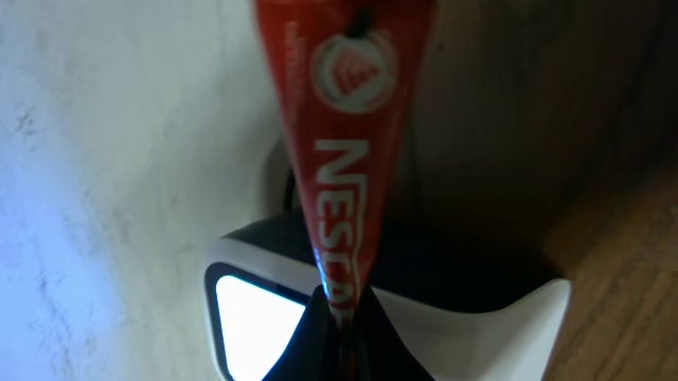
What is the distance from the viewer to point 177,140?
0.135 meters

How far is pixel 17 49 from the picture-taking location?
0.316ft

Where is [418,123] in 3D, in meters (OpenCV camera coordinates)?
(0.035, -0.028, 0.145)

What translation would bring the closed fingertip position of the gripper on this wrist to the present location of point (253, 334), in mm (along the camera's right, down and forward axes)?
(-29, 17, 27)

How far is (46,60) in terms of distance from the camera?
0.101m

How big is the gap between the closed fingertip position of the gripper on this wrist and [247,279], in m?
0.039

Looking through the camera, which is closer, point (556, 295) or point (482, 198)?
point (556, 295)

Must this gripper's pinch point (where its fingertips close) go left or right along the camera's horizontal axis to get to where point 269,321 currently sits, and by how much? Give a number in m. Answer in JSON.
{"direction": "left", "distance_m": 0.022}

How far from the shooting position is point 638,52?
91 mm

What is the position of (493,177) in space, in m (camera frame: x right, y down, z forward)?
(0.059, -0.004, 0.128)

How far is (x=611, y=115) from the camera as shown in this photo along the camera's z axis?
0.098 m

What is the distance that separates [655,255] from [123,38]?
17.6cm

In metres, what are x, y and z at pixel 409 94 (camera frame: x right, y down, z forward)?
(0.031, -0.040, 0.145)

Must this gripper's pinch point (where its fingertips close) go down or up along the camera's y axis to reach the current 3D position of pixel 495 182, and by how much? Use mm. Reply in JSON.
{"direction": "up", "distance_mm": 37}

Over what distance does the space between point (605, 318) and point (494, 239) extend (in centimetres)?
4.1

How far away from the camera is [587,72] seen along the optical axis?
0.100 metres

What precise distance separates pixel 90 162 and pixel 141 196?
22 mm

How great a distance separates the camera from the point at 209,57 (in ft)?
0.433

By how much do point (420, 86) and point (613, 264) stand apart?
0.297ft

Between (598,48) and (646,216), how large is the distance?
0.050 m

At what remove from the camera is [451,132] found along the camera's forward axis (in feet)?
0.443

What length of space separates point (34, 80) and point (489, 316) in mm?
147

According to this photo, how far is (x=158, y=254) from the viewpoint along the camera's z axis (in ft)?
0.483

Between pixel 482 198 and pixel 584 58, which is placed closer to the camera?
pixel 584 58
